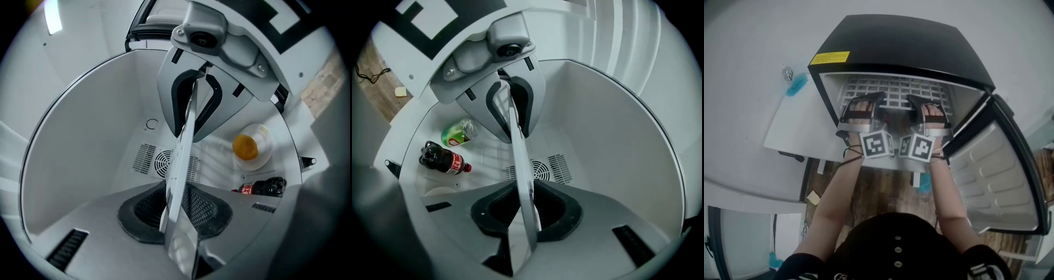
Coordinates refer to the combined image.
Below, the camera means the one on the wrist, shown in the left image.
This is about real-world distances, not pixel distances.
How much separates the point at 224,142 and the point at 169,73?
29.0 centimetres

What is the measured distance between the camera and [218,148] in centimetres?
26.9

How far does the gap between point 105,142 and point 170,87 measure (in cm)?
17.2

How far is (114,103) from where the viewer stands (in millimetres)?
147

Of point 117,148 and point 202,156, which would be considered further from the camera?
point 202,156

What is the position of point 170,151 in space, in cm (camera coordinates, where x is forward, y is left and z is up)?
(24.0, 1.5, -3.3)

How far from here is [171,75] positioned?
69 mm

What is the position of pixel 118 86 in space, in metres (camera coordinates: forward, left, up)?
(0.138, 0.121, 0.115)

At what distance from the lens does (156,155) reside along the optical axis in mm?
233

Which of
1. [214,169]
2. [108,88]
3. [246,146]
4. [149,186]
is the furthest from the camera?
[214,169]

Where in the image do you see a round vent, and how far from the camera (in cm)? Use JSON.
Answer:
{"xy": [163, 161], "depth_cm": 22.9}

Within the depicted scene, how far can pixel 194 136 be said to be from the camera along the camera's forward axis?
107 millimetres

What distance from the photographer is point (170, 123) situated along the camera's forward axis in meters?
0.107

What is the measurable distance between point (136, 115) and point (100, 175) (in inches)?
7.76

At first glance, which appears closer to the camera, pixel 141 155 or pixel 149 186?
pixel 149 186

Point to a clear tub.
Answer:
(246, 147)

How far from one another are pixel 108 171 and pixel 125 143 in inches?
3.64

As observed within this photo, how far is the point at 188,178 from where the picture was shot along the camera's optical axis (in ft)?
0.732

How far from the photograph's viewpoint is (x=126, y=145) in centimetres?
22.7
